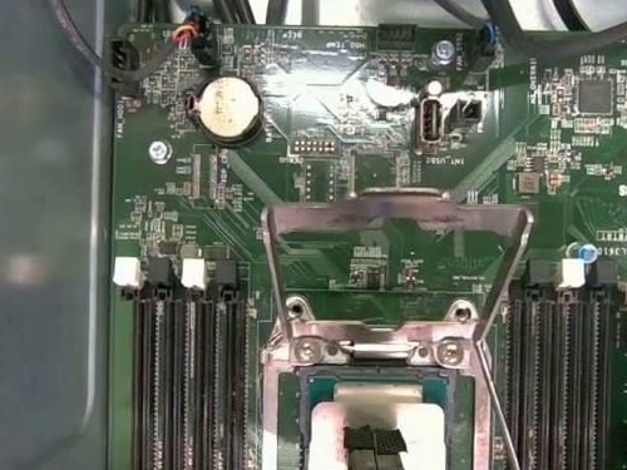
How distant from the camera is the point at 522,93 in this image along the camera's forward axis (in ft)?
0.546

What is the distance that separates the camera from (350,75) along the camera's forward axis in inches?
6.71

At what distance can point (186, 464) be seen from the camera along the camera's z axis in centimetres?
16.5

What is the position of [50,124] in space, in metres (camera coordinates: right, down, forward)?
(-0.073, -0.031, 0.144)

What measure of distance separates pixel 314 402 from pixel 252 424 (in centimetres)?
2.3

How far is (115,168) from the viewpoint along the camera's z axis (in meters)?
0.174

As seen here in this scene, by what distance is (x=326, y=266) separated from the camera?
167mm

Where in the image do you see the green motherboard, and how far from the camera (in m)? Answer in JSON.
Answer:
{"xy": [359, 117], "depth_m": 0.170}

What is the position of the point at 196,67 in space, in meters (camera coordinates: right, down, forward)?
(-0.040, -0.057, 0.174)

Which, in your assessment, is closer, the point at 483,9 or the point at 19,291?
the point at 19,291

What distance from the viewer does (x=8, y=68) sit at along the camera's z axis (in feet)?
0.415

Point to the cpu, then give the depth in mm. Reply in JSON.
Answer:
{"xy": [419, 423], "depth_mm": 154}

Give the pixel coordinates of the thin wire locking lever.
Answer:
(497, 410)

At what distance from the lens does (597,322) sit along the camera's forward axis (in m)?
0.156

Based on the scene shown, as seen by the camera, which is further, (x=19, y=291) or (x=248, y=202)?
(x=248, y=202)

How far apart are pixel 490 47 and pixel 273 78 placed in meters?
0.071

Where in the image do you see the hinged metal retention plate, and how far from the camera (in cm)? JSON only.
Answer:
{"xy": [396, 214], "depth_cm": 16.3}

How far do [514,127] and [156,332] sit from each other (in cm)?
13.9

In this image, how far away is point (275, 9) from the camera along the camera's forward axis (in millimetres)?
187

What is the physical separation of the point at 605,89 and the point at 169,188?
5.97 inches

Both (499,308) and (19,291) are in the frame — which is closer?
(19,291)
